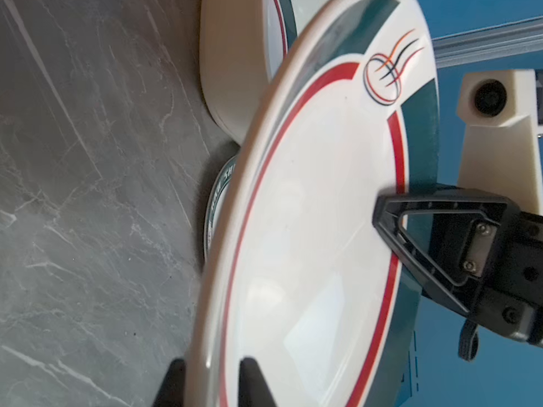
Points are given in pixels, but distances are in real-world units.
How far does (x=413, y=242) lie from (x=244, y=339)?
127mm

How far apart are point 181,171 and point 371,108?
21.8 cm

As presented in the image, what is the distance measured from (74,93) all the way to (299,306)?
198mm

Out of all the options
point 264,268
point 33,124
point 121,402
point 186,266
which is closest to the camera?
point 264,268

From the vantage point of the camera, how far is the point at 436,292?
23.2 centimetres

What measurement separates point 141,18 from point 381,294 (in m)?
0.272

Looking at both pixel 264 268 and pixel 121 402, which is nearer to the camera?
pixel 264 268

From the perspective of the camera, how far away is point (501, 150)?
0.830 ft

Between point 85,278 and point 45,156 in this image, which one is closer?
point 45,156

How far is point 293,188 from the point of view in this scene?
0.141 meters

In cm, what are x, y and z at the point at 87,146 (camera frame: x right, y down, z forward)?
(-13.2, -3.8, 24.7)

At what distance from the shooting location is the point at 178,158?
34.6cm

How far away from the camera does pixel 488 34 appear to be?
774mm

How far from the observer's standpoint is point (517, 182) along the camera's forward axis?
25.1 cm

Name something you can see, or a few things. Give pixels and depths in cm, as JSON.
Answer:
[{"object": "tilted plate", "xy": [318, 244], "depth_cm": 16.7}]

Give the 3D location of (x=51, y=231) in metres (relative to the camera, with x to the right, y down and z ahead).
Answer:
(-0.141, 0.017, 0.222)

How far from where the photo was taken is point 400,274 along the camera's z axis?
241 mm

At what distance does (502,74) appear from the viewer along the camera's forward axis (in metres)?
0.239
